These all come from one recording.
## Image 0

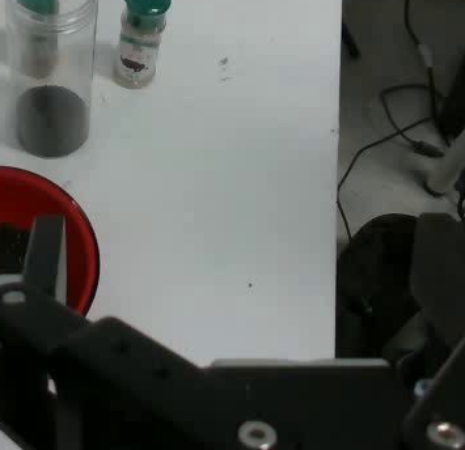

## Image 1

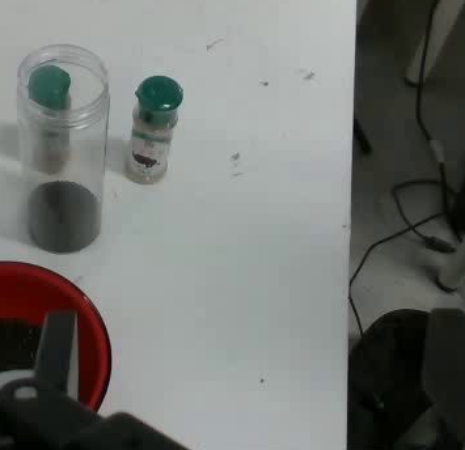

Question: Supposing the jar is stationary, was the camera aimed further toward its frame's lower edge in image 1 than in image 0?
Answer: no

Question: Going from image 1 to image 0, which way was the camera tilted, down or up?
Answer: down

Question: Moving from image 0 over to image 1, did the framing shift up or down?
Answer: up

